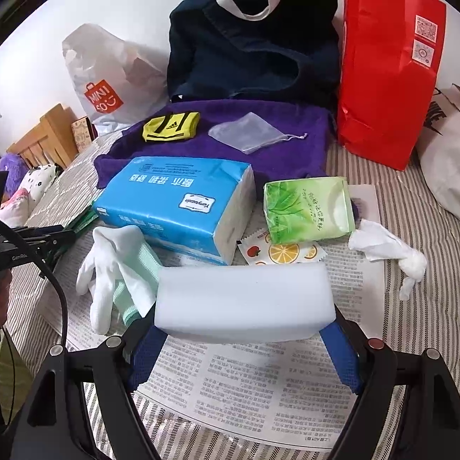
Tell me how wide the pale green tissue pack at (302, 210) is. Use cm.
5.3 centimeters

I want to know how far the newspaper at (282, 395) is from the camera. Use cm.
12.6 centimeters

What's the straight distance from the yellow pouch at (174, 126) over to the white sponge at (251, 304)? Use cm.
35.9 centimeters

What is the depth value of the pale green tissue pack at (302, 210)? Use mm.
177 millimeters

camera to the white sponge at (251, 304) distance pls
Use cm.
9.2 centimeters

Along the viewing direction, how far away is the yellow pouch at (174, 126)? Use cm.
33.7 centimeters

